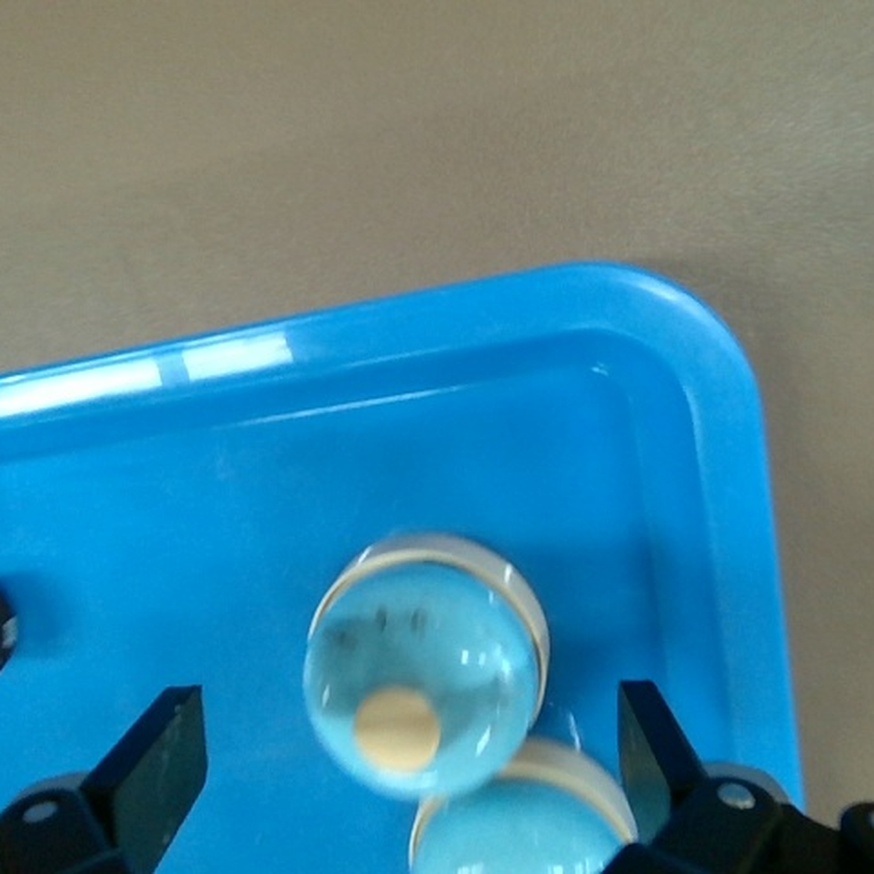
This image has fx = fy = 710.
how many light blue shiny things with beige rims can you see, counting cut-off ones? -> Two
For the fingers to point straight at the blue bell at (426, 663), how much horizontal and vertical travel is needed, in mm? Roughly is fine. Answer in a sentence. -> Aligning the claw with the blue bell at (426, 663) in the end effector's frame takes 4 mm to the right and 9 mm up.
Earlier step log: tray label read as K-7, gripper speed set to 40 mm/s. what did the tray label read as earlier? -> K-7
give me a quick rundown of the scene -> A bright blue tray sits on a plain brownish surface. Shiny light blue domed objects with beige rims are on it near the bottom of the view, between black gripper fingers. Part of a small black object shows at the left edge.
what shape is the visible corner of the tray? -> The visible corner is rounded.
